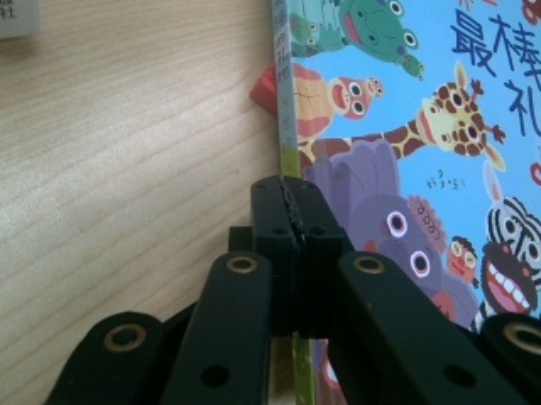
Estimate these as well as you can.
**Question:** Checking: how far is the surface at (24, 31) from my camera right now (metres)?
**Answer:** 0.094

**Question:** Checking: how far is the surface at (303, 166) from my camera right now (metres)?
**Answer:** 0.107

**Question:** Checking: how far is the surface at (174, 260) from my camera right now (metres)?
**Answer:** 0.109

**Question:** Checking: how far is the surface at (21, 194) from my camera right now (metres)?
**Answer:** 0.093

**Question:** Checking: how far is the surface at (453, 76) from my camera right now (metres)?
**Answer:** 0.161

